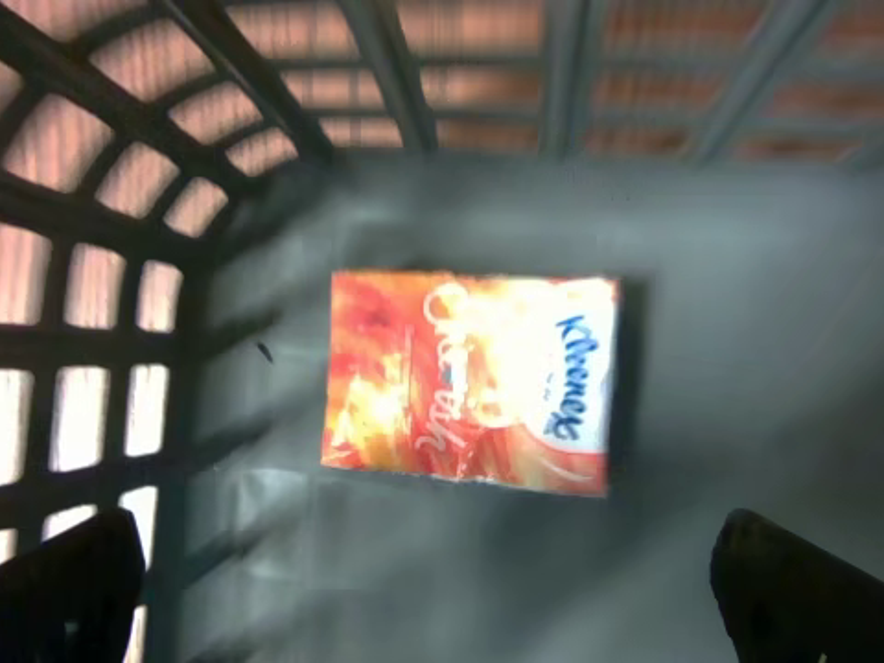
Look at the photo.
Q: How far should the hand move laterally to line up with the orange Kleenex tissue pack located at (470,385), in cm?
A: 1.2 centimeters right
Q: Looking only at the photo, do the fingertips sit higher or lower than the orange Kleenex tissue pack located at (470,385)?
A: lower
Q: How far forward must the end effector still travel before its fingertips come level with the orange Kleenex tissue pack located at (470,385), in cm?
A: 5.9 centimeters
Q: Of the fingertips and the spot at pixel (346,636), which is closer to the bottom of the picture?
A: the spot at pixel (346,636)
